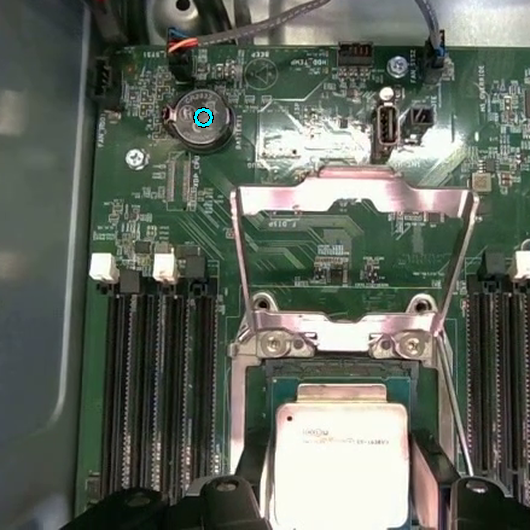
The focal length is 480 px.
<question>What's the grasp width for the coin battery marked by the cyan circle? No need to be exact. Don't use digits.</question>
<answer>Two centimetres</answer>
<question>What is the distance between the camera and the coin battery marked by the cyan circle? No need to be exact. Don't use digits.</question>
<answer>Seventeen centimetres</answer>
